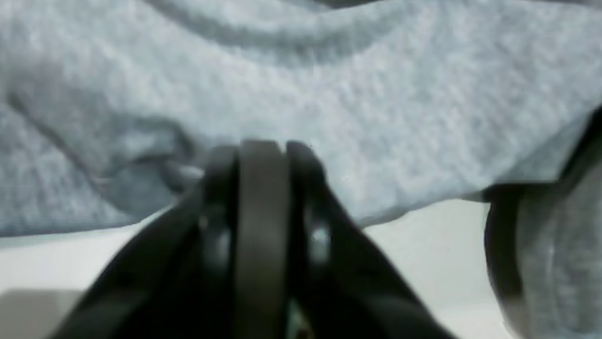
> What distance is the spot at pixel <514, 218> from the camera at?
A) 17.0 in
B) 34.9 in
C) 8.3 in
C)
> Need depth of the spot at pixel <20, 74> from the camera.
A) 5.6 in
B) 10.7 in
A)
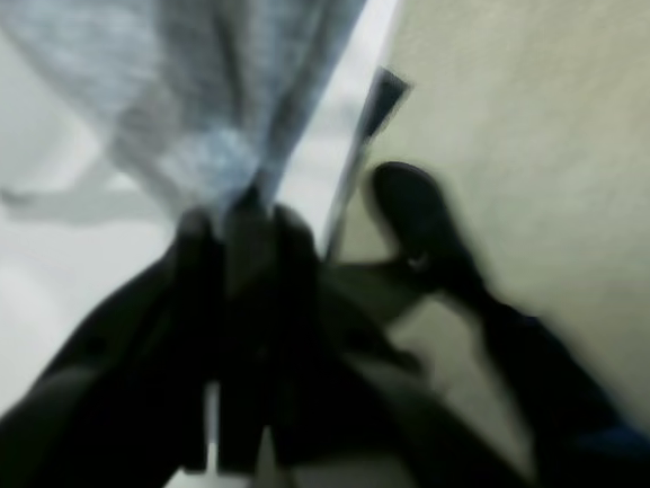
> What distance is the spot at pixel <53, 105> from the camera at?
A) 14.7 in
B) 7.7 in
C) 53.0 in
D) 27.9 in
B)
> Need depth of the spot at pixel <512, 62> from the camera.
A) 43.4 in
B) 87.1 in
A)
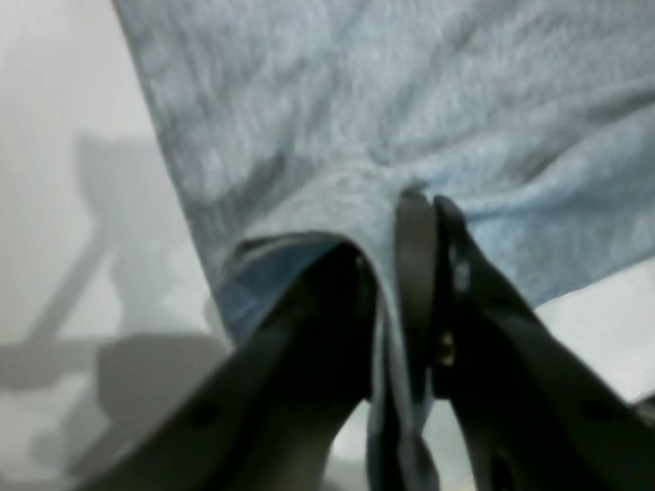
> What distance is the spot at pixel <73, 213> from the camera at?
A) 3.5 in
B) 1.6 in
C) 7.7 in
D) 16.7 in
C)
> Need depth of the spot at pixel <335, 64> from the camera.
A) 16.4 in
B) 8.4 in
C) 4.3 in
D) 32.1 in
B)
